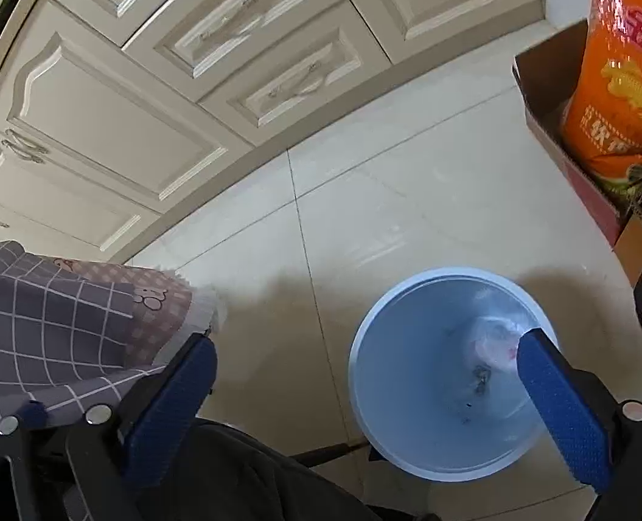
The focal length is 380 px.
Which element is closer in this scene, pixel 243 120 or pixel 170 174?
pixel 243 120

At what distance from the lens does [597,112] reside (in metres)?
0.395

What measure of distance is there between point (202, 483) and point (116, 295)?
0.200 meters

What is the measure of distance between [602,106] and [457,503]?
2.288ft

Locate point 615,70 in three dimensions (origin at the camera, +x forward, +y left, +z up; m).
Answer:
(0.333, -0.383, 0.247)

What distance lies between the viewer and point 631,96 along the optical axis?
0.330 meters

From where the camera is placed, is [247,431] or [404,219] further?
[247,431]

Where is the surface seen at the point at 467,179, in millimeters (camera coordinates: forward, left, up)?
(690, -288, 160)

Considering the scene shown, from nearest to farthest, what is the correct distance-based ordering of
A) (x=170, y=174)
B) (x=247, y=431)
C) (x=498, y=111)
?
(x=498, y=111) < (x=247, y=431) < (x=170, y=174)

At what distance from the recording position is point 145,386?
87 millimetres

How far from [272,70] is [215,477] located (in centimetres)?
73.8

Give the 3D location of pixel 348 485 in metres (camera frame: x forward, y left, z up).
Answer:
(0.659, -0.042, -0.455)

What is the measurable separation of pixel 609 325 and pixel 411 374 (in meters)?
0.349

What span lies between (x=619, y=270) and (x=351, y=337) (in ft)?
1.724

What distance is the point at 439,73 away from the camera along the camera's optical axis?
0.785 metres

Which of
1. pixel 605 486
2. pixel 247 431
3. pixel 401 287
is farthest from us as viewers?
pixel 247 431

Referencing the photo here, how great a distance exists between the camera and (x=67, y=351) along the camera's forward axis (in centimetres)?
30.4

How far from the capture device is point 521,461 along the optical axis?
1.670 feet

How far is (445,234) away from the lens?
69.1 cm

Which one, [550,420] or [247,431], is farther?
[247,431]

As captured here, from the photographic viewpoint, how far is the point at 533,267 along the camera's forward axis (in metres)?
0.582

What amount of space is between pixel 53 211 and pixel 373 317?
1.060m

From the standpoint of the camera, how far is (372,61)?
0.740 metres
